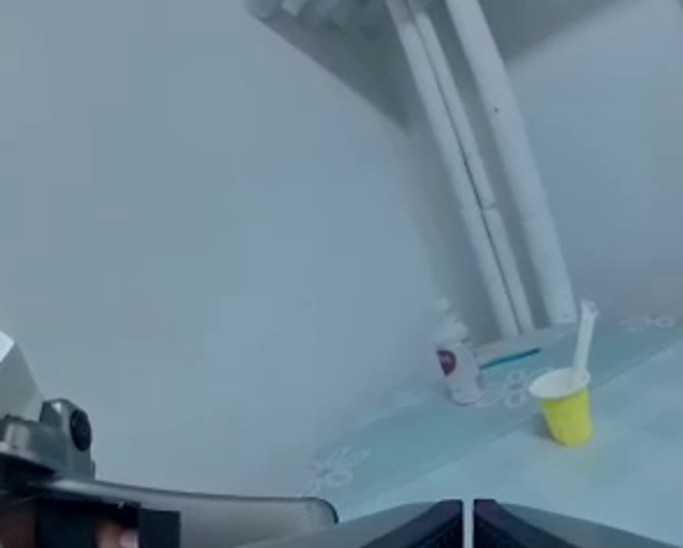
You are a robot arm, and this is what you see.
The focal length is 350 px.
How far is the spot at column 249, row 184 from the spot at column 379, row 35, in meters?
0.923 meters.
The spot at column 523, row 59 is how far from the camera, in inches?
36.4 inches.
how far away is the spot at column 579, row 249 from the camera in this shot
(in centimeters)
89.3 centimeters.
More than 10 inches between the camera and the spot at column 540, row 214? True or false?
True.
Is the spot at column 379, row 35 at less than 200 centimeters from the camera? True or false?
True.
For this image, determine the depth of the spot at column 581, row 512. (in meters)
0.213 meters.
